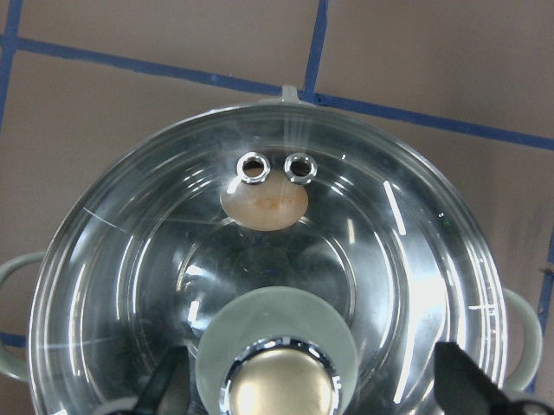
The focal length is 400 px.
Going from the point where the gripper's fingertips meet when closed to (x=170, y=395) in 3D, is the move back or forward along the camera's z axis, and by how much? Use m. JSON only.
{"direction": "back", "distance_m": 0.039}

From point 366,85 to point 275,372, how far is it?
261mm

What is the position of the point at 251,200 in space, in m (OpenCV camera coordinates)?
(-0.020, -0.003, 0.253)

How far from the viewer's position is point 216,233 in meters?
0.28

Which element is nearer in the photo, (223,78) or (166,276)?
(166,276)

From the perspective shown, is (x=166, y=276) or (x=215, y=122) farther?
(x=166, y=276)

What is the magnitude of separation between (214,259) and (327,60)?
0.615 ft

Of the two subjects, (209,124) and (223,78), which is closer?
(209,124)

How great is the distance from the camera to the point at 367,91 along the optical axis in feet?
1.10

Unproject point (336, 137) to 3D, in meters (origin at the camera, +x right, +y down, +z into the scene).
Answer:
(0.030, -0.037, 0.219)

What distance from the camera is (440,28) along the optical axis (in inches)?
13.32

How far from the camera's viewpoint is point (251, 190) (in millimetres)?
251

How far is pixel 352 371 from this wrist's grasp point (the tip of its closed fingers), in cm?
2.3

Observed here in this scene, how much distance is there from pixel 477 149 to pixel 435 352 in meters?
0.25

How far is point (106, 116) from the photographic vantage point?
1.053 feet

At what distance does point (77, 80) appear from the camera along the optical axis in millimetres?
318

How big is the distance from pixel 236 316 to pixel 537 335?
17.7 cm

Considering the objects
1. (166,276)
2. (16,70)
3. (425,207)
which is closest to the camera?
(425,207)

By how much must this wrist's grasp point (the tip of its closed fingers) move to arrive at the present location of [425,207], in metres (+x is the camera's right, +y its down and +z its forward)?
(0.068, -0.058, 0.061)

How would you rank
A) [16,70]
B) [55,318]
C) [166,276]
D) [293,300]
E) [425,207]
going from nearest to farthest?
[293,300] → [55,318] → [425,207] → [166,276] → [16,70]

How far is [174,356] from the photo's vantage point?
0.441 ft

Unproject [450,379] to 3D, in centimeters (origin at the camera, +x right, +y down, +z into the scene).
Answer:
(5.5, 5.7, 13.0)

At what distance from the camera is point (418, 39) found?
33.7 cm

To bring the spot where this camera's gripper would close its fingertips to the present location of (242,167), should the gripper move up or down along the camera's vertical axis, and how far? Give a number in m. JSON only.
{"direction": "up", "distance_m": 0.083}

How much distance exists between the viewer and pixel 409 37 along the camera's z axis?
13.25 inches

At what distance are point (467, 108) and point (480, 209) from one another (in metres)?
0.09

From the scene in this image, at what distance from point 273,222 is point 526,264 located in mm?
241
